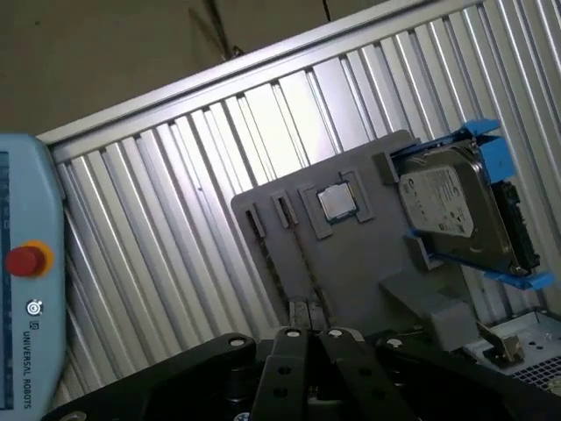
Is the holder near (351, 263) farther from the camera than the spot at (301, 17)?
no
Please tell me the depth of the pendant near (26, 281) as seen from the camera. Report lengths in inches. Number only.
13.4
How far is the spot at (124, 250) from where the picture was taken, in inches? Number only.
14.8
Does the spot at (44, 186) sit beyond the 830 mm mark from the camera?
no
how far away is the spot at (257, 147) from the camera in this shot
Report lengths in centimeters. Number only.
37.6
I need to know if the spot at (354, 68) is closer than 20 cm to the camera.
no
